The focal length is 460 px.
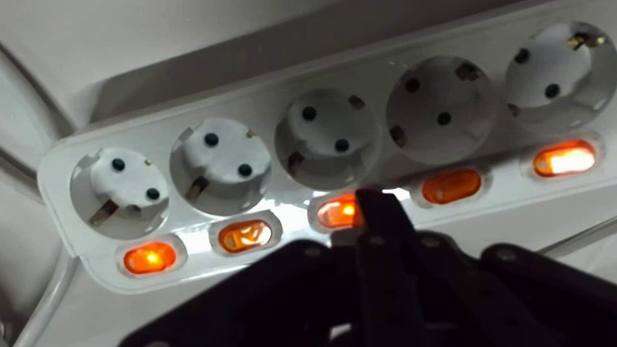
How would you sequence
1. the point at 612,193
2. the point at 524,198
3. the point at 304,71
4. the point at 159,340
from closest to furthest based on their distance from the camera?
1. the point at 159,340
2. the point at 304,71
3. the point at 524,198
4. the point at 612,193

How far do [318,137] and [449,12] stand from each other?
77 millimetres

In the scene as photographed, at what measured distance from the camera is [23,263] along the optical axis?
0.779ft

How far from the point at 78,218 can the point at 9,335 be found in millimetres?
130

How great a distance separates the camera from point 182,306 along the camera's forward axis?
9.8 centimetres

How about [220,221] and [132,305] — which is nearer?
[220,221]

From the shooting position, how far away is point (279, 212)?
7.33 inches

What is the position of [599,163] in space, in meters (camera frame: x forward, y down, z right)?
(0.179, -0.004, 0.110)

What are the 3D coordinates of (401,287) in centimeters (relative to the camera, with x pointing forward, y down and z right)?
(10.0, 2.4, 2.0)

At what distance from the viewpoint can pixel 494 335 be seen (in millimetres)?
86

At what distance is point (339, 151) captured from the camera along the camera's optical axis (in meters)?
0.191

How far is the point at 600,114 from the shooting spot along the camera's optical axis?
17.1 cm

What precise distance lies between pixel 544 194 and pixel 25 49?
21.9 cm

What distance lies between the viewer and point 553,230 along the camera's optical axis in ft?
0.820

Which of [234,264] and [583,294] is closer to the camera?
[583,294]

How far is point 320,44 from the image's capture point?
0.649 ft

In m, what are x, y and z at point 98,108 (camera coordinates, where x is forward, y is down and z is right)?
(0.203, -0.029, -0.093)

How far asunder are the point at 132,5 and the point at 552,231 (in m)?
0.232

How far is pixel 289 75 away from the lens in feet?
0.539

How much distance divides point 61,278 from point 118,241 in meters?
0.070

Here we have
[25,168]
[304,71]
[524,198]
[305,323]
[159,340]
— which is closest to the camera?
[159,340]

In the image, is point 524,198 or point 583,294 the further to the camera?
point 524,198

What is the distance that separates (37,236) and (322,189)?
0.500 feet
